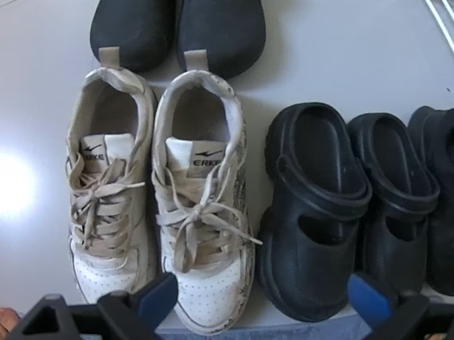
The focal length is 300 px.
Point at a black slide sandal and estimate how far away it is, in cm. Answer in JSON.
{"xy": [323, 192], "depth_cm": 28.4}
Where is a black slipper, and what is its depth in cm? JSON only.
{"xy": [137, 8], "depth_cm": 28.7}
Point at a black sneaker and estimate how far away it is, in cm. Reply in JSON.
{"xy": [448, 141], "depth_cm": 35.6}
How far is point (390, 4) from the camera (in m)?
0.439
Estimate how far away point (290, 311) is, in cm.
32.4
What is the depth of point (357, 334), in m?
0.404
